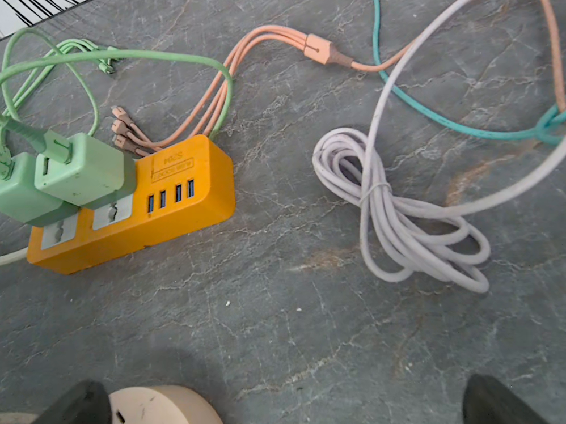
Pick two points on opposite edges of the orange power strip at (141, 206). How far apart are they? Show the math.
Physical size: about 16.3 cm
Endpoints: (27, 254), (233, 168)
Size in pixels = sqrt((233 - 27)^2 + (254 - 168)^2) = 223 px
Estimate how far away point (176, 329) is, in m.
0.239
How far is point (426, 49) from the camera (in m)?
0.244
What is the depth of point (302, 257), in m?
0.223
